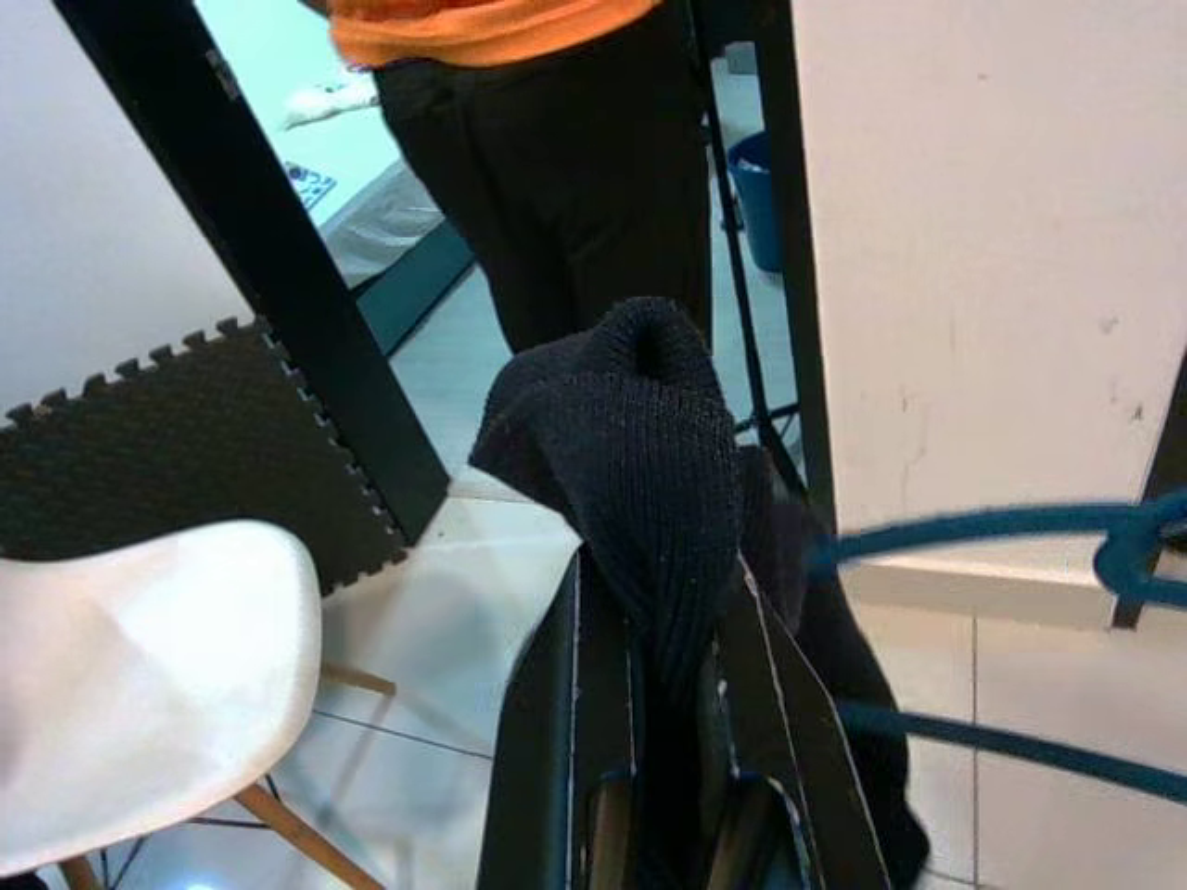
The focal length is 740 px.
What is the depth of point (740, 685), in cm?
6.9
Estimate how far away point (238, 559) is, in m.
0.863
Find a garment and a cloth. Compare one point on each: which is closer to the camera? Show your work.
Garment: at (546, 217), depth ~ 79.3 cm
Cloth: at (607, 425), depth ~ 8.0 cm
Depths: 8.0 < 79.3
Closer: cloth
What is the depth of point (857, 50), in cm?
65.5
